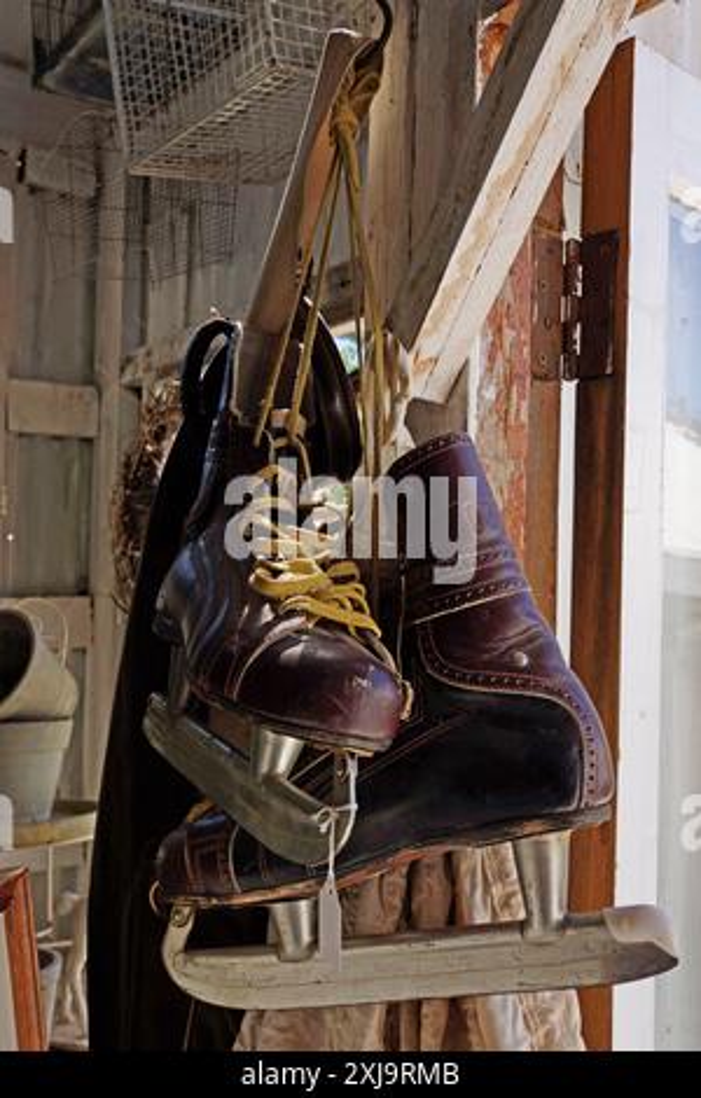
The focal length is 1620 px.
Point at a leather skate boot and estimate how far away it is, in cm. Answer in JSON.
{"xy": [454, 734], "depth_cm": 94.9}
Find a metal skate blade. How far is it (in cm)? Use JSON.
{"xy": [431, 963], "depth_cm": 97.7}
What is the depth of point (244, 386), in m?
1.03
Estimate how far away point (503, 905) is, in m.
1.13
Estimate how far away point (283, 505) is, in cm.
98.8
